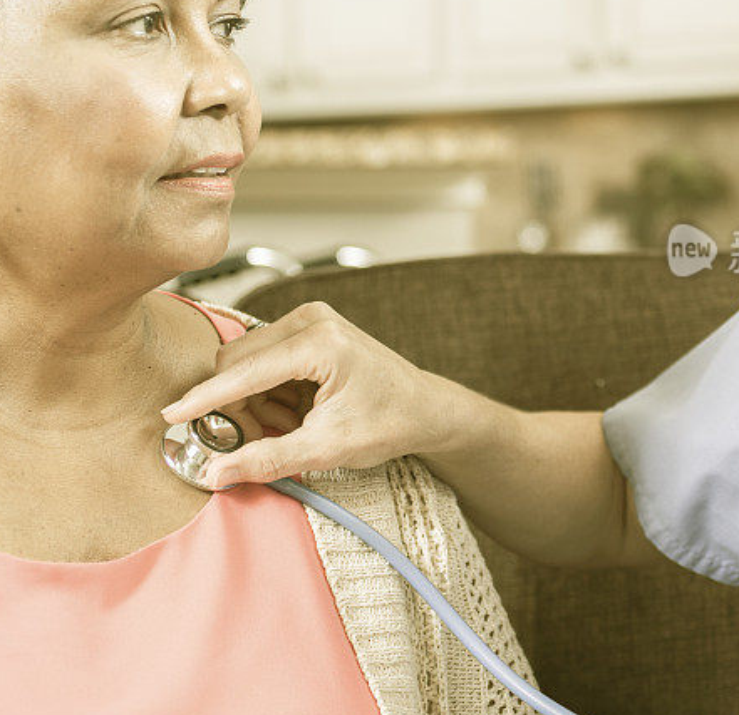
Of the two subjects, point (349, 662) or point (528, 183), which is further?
point (528, 183)

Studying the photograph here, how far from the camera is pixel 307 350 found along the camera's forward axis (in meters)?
1.09

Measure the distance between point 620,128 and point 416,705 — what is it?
422 centimetres

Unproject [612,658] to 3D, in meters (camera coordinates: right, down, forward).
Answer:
(0.21, 0.26, 1.39)

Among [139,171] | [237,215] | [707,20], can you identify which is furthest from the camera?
[707,20]

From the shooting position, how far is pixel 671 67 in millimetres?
4743

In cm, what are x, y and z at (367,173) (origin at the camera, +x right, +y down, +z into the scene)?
(0, -31, 273)

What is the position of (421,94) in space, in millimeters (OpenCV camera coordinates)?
(166, -838, 5120)

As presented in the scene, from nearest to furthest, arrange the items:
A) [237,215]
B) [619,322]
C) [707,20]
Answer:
1. [619,322]
2. [237,215]
3. [707,20]

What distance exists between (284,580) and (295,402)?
133 millimetres

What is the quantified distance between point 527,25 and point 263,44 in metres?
0.92

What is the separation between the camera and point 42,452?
1.07m

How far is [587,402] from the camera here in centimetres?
141

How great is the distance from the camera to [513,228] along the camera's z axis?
17.4 ft

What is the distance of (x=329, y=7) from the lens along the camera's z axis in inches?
206

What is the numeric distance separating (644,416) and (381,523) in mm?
224

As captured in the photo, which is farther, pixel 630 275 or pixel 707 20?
pixel 707 20

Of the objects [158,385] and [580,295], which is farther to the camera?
[580,295]

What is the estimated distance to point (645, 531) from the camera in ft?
4.02

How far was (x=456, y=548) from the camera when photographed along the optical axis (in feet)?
3.85

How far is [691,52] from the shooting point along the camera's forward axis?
185 inches

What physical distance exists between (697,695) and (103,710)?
1.97 ft

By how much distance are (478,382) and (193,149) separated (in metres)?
0.47
